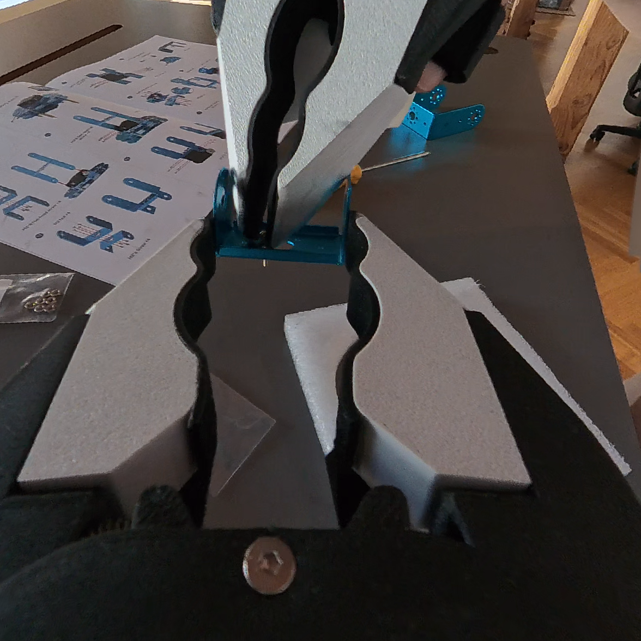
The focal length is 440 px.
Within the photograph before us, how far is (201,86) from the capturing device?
450mm

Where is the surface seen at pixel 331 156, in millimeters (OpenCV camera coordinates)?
(3, -49, 124)

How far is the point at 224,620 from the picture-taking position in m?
0.050

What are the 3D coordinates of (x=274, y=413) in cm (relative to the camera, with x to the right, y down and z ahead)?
(-2.3, 4.2, 21.7)

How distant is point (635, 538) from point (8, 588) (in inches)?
2.97

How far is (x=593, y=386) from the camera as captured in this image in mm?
241

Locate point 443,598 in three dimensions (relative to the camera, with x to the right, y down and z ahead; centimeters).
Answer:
(1.3, 2.9, 5.4)

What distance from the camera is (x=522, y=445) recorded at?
0.073 m

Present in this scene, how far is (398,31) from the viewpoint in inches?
4.16

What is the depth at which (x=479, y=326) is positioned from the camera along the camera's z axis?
0.306ft

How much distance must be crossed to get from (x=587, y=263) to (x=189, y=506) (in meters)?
0.282

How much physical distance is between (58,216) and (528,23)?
493.3cm

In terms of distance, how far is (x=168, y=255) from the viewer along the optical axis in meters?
0.107

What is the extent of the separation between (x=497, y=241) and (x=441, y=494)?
0.280 m

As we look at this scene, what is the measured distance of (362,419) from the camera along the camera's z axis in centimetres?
7.5

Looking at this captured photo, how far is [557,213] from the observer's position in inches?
13.42
